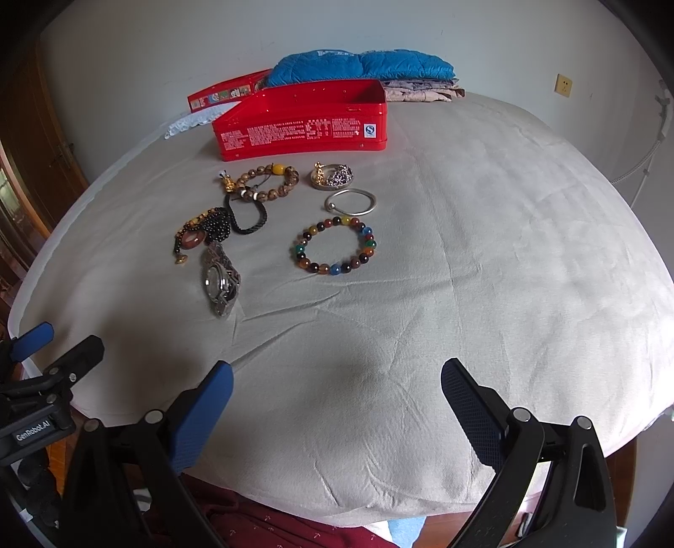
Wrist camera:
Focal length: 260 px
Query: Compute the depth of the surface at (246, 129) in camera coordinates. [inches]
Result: 11.4 inches.
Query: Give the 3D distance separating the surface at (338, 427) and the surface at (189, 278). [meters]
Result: 0.170 meters.
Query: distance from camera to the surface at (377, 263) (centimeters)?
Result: 19.2 centimeters.
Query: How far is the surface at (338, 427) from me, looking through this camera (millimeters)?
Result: 128 millimeters.
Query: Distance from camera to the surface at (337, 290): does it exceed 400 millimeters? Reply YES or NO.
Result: NO.
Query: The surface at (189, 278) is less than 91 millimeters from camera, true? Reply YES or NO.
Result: NO.
